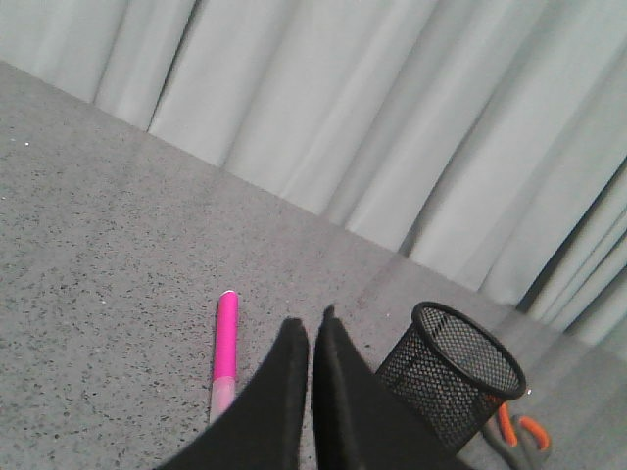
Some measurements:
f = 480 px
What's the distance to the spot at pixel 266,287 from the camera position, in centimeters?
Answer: 45.8 centimeters
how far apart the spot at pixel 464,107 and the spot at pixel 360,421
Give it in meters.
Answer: 0.632 meters
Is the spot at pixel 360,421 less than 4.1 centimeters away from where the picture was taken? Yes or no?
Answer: no
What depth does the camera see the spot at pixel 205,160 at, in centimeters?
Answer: 64.8 centimeters
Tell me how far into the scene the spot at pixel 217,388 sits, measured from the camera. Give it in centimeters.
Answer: 30.9 centimeters
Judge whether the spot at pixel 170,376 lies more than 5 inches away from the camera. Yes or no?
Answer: yes
